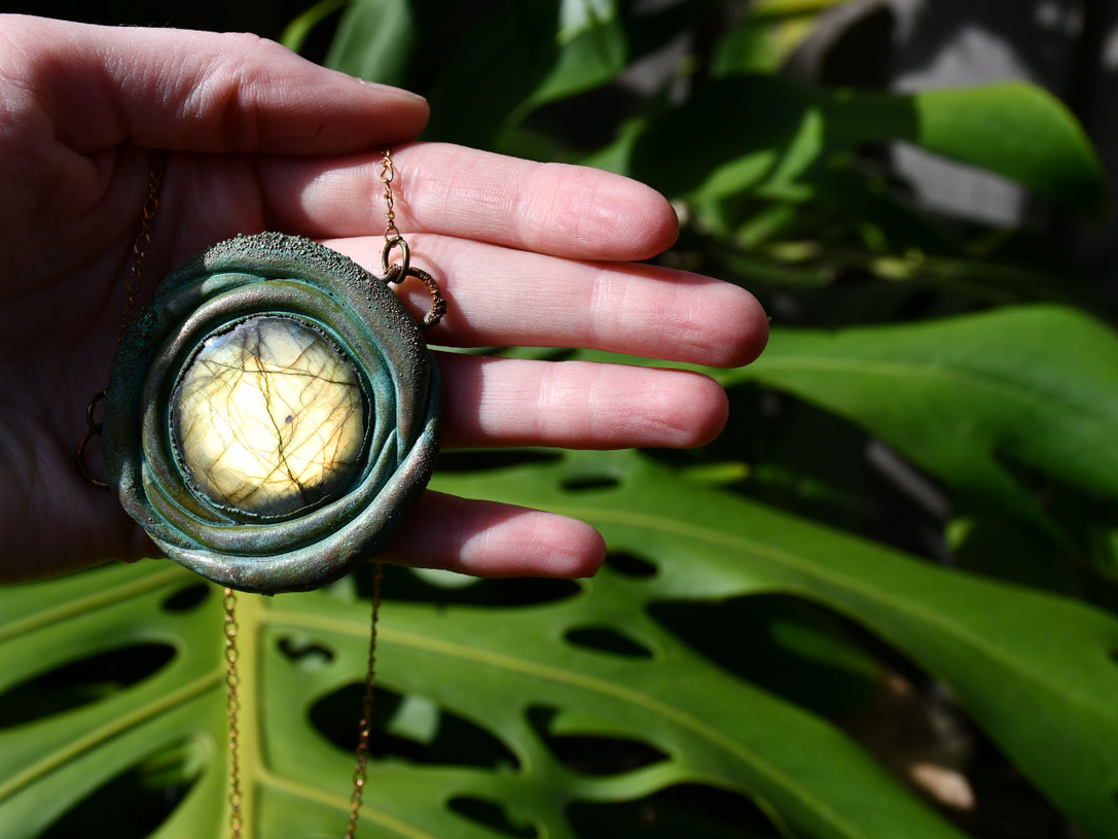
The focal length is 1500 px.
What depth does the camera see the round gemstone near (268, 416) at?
~10.1 inches.
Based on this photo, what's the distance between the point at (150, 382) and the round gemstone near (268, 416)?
~0.9 inches.
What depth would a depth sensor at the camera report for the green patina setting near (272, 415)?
~10.1 inches.
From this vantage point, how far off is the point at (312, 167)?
~11.0 inches.
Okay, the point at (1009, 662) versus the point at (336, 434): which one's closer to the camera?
The point at (336, 434).
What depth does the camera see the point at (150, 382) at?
~10.3 inches.
